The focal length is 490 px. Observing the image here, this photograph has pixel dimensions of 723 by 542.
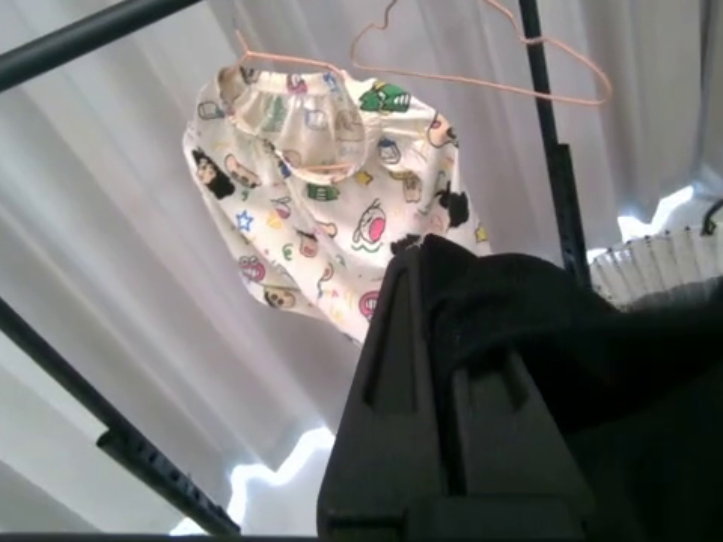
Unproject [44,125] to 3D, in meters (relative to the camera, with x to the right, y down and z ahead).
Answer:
(-0.553, -0.254, 0.871)

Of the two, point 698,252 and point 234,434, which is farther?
point 234,434

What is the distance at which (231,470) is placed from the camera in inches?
53.71

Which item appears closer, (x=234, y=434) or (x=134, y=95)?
(x=134, y=95)

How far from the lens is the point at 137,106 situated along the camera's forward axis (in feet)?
3.016

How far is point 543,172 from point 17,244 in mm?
1247

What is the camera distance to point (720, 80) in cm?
135.0

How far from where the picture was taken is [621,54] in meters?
1.254

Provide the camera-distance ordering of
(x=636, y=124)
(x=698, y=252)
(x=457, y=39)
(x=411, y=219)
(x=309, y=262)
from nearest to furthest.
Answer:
(x=411, y=219) → (x=309, y=262) → (x=698, y=252) → (x=457, y=39) → (x=636, y=124)

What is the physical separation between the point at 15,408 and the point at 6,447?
10.7 centimetres

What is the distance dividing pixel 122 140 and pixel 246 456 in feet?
2.920

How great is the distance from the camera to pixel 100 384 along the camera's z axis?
1110 millimetres

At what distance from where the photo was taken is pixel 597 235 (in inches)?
59.97

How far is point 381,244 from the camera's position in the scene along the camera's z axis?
57.2 centimetres

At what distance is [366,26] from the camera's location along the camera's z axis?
102.5cm

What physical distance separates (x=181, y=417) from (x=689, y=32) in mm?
1696

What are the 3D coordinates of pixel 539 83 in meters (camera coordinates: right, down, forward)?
(0.250, -0.262, 0.674)

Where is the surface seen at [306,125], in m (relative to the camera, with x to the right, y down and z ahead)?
(-0.060, -0.160, 0.542)

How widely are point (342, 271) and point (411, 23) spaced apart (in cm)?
68.7

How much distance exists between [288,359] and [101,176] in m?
0.631

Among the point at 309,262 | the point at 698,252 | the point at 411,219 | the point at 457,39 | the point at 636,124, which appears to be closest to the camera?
the point at 411,219

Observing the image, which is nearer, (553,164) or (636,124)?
(553,164)

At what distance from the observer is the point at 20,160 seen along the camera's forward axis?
88.2 centimetres
